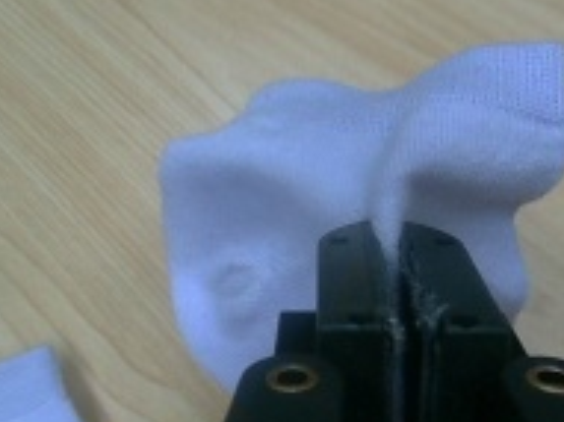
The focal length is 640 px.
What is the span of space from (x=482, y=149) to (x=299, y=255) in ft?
0.167

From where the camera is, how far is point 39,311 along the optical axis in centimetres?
20.0

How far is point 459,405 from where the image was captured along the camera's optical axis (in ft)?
0.243

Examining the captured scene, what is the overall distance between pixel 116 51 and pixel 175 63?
0.080 ft

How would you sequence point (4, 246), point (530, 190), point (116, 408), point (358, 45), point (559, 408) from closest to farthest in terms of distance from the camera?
point (559, 408) → point (530, 190) → point (116, 408) → point (4, 246) → point (358, 45)

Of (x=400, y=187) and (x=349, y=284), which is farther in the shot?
(x=400, y=187)

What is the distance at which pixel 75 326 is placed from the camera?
0.645 feet

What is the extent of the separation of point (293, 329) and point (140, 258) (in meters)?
0.129

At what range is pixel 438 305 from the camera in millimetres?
79

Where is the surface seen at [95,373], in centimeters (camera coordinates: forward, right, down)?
(18.8, -5.4, 4.8)

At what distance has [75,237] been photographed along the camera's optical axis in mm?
212

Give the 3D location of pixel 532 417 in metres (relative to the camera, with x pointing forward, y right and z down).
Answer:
(0.062, 0.025, 0.021)

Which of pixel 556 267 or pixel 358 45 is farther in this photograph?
pixel 358 45

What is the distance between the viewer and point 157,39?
25.5 centimetres

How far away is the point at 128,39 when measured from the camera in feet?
0.840

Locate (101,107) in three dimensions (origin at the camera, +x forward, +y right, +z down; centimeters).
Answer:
(24.0, -6.5, -3.7)

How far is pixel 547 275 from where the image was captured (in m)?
0.191

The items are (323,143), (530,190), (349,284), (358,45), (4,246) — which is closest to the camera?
(349,284)

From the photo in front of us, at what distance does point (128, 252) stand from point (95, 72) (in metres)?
0.080

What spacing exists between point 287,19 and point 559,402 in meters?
0.215

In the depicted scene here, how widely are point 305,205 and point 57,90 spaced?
5.90 inches

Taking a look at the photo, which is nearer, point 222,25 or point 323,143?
point 323,143

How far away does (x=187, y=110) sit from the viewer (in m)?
0.236
